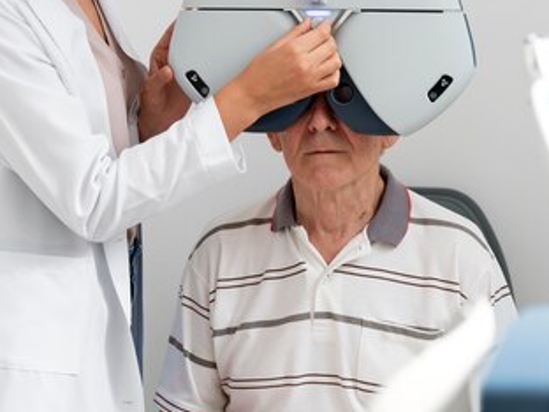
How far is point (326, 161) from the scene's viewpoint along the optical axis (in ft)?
6.19

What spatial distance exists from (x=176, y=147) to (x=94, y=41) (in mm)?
265

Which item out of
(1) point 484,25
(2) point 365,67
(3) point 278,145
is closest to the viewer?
(2) point 365,67

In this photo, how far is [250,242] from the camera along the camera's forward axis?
2003 mm

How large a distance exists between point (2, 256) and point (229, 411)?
402 mm

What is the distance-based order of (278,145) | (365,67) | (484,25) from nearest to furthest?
(365,67) → (278,145) → (484,25)

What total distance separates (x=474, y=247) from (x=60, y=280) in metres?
0.57

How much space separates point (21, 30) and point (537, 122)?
90cm

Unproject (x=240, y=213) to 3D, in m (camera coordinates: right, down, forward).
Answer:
(-0.05, 0.01, 2.04)

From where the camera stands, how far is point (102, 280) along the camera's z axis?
191cm

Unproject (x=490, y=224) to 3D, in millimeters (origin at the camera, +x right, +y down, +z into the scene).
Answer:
(395, 34, 2519)

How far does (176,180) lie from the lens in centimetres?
178

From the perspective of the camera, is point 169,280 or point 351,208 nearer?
point 351,208

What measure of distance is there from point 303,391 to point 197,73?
479mm

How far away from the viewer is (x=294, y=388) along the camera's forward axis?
1.94 m

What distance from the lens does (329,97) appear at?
176 centimetres

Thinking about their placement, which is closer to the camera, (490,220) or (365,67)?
(365,67)

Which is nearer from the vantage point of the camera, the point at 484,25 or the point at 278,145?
the point at 278,145

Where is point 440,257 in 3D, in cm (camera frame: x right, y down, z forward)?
(23, 7, 193)

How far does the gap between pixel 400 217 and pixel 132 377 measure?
1.43 ft

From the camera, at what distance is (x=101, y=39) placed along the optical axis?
1.96 metres

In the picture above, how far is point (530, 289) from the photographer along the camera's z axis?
8.42 ft

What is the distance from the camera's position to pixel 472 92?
2.52 metres
